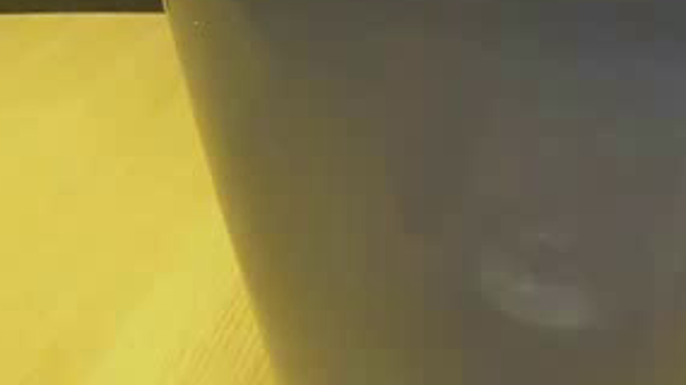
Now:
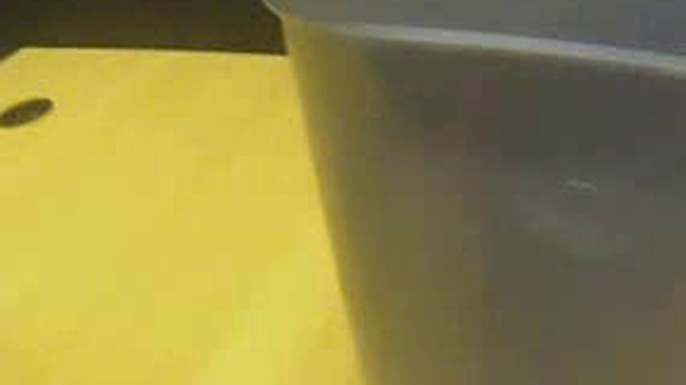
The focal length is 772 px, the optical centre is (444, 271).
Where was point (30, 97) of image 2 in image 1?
out of view
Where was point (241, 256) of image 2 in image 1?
[155, 213]
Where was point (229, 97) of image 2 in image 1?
[152, 57]
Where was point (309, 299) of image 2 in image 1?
[223, 256]
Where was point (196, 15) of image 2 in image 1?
out of view
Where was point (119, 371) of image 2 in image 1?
[23, 336]
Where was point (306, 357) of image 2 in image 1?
[219, 316]
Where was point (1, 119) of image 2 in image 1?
out of view
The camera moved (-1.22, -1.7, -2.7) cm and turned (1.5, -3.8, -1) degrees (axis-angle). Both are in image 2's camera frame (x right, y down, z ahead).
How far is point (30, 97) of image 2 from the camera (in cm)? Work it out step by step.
Match in image 1: out of view, so can't triangulate
Depth: about 59.5 cm
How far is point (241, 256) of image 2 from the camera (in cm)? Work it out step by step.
Match in image 1: (155, 213)
Lens distortion: too large to triangulate
Depth: about 42.3 cm
